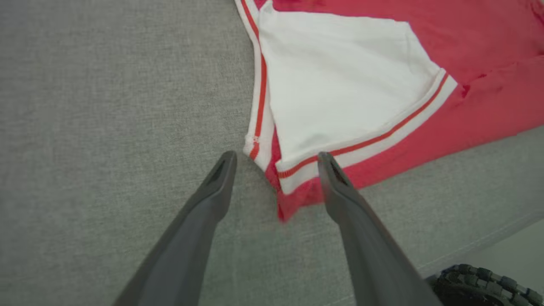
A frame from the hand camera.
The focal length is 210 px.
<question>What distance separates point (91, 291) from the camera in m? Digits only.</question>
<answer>0.098</answer>
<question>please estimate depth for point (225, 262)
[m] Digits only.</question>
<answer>0.113</answer>
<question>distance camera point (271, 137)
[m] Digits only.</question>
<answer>0.126</answer>
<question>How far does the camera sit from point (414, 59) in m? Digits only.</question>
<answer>0.161</answer>
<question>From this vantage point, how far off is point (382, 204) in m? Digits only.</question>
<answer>0.139</answer>
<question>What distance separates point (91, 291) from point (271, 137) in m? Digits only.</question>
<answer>0.123</answer>
